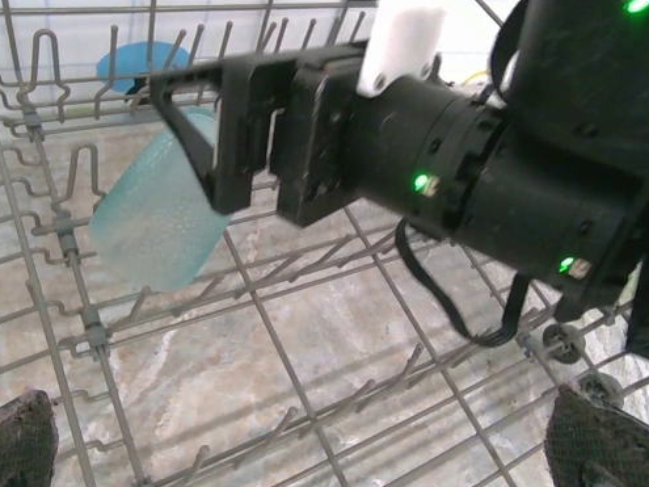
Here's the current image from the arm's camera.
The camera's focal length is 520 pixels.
(1) How far does the camera sit from the rack floor @ (x=279, y=344)?
Solution: 38.4 centimetres
(2) How far from the camera would you say the teal cup @ (x=155, y=217) is?
Solution: 26.4 centimetres
(3) From the camera, how far is the surface at (x=251, y=227)?
Solution: 43.9 centimetres
(4) what depth is the surface at (x=223, y=193) at
Solution: 20.8 centimetres
